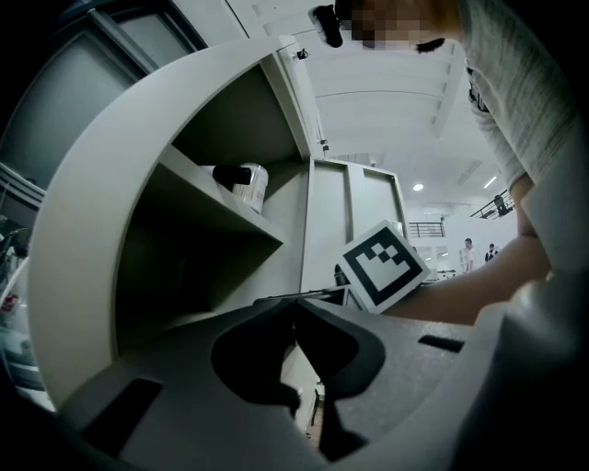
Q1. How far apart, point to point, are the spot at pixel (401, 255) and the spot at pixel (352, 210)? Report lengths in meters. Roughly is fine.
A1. 0.21

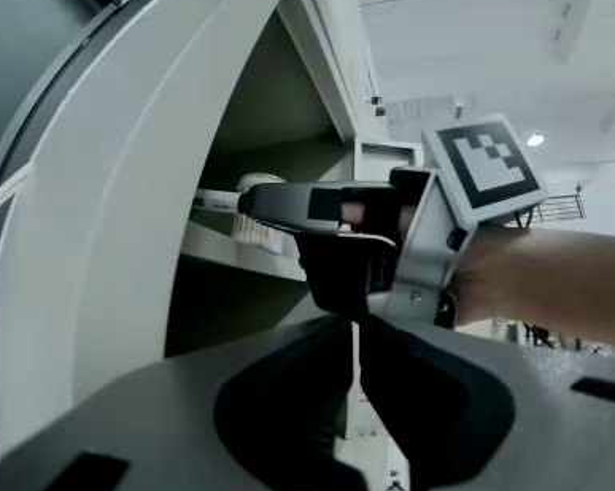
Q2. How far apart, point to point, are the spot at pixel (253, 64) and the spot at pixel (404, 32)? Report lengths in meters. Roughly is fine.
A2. 1.77

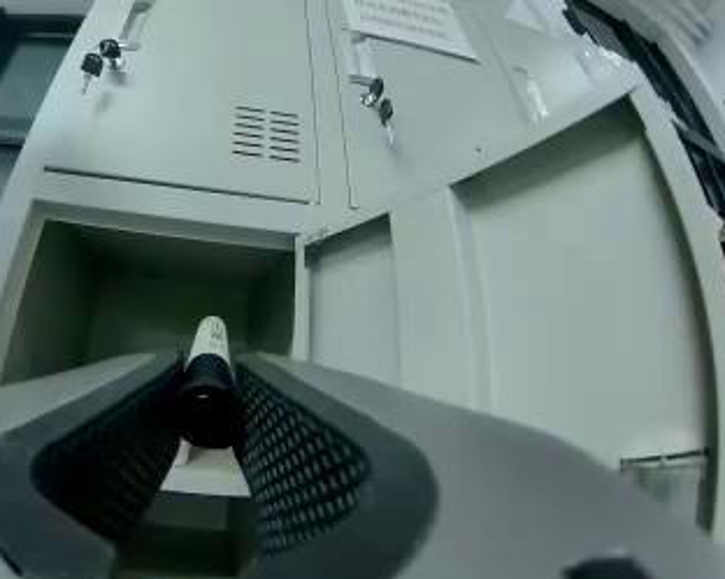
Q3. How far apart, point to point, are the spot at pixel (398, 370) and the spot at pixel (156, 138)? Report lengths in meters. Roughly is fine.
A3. 0.27

